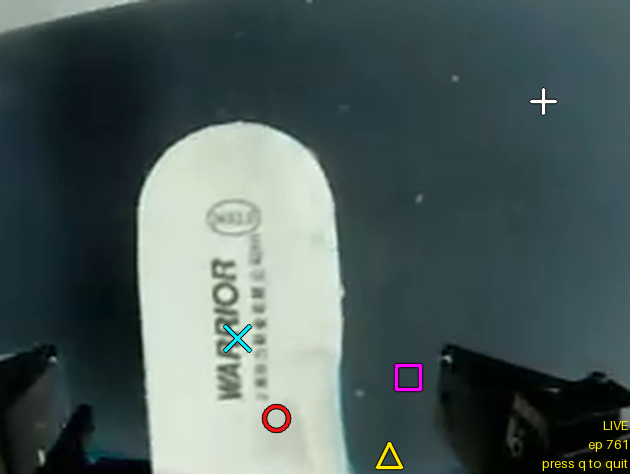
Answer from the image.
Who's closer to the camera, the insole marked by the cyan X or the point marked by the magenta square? the insole marked by the cyan X
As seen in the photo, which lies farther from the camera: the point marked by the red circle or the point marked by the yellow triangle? the point marked by the yellow triangle
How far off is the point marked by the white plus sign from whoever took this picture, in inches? 11.5 inches
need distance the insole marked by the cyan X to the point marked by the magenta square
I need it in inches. 9.0 inches
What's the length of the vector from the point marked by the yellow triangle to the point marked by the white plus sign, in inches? 11.5 inches
